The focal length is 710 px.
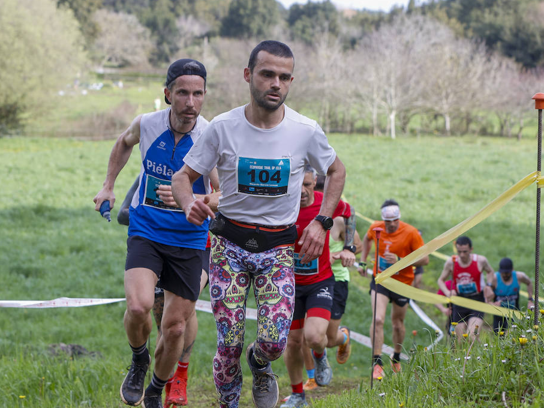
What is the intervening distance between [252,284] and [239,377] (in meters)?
0.66

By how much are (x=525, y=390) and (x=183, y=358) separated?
11.6ft

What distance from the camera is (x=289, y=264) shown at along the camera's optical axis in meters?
4.88

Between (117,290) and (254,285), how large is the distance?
29.2 ft

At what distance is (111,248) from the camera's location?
632 inches

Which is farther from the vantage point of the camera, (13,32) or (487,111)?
(487,111)

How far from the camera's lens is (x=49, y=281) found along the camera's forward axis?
1345 centimetres

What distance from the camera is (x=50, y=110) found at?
44168mm

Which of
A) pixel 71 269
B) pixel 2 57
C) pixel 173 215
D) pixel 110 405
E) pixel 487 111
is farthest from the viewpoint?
pixel 487 111

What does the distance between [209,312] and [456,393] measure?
7.70 metres

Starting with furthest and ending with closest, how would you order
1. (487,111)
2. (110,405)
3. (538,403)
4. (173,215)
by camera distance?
(487,111) > (110,405) > (173,215) > (538,403)

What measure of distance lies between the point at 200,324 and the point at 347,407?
6950mm

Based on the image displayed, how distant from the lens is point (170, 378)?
598 cm

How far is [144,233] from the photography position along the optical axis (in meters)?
5.73

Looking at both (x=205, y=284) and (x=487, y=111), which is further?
(x=487, y=111)

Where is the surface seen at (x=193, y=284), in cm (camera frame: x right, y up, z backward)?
(-65, -66, -585)

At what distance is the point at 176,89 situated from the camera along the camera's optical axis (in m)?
5.67

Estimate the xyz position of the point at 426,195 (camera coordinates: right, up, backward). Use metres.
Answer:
(4.95, 0.28, -23.01)

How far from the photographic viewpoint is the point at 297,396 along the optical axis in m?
6.97

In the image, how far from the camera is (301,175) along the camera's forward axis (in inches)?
192

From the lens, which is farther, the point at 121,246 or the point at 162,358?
the point at 121,246

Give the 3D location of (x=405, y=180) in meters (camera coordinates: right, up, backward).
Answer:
(4.88, 0.86, -26.12)

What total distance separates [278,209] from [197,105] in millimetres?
1393
